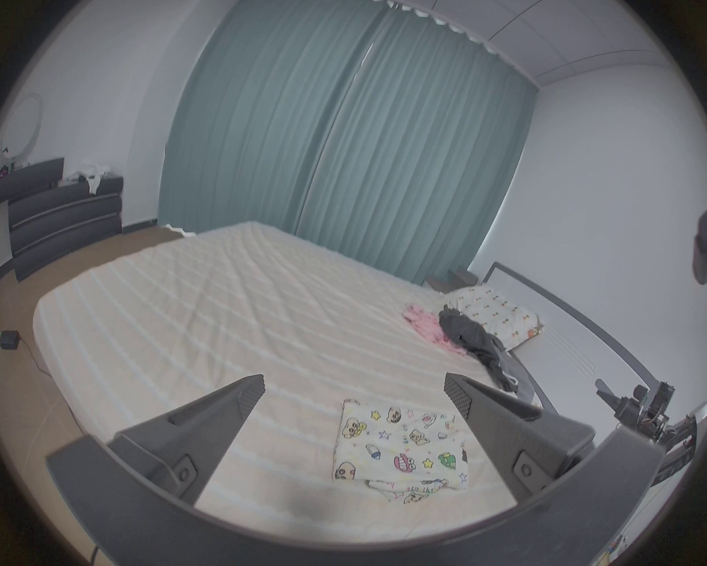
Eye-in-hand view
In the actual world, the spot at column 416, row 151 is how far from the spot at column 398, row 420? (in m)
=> 1.75
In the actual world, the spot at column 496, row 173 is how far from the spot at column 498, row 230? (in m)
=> 0.55
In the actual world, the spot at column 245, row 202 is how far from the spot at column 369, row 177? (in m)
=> 1.11
